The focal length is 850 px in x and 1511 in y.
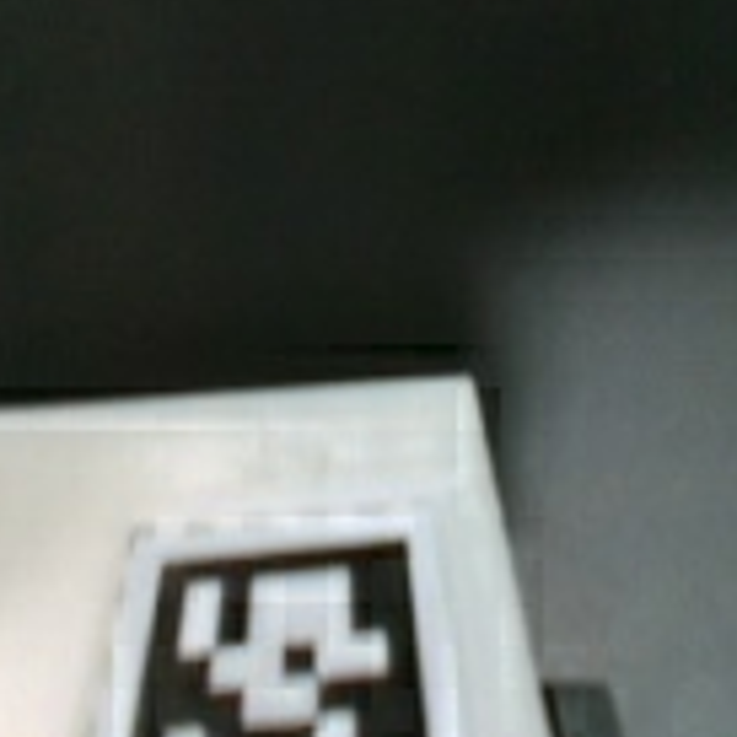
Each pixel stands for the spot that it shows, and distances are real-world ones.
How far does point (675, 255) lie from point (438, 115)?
0.090ft

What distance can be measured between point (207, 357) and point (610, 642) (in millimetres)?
50

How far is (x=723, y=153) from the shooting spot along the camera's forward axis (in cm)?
8.9

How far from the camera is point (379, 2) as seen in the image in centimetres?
8.4

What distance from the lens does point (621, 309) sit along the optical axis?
0.09 meters

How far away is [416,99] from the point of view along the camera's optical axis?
0.282 ft

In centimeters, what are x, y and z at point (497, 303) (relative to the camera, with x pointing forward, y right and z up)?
(9.1, 1.4, 0.4)

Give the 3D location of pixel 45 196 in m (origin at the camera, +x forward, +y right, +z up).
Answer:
(0.086, -0.032, 0.010)

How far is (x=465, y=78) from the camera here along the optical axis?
0.09 meters

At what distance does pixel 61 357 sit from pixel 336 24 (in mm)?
35

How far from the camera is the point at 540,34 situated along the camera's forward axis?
0.279 ft

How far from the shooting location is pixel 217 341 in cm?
9.0

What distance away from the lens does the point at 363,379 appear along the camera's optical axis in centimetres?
9.2

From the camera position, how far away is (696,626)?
101 mm

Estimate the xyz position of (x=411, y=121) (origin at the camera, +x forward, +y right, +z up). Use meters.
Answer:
(0.086, 0.004, 0.014)

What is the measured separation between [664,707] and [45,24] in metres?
0.08

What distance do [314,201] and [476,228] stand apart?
0.02m
